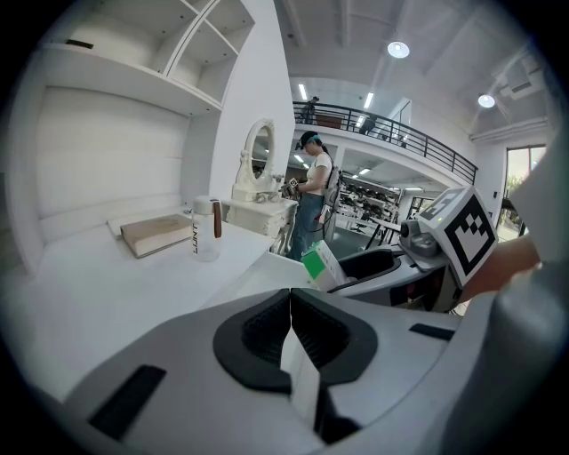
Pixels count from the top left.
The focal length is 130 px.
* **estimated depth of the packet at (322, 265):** 5.4 inches.
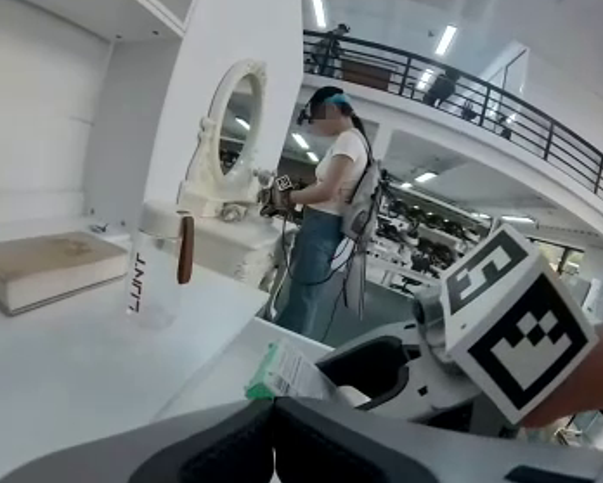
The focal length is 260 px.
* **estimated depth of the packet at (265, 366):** 6.5 inches.
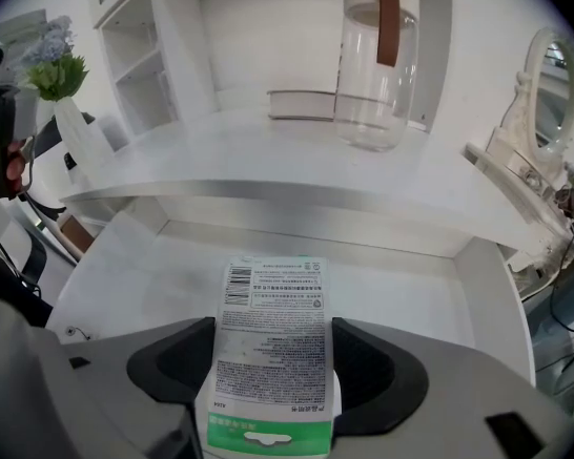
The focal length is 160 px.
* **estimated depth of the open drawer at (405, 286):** 7.1 inches.
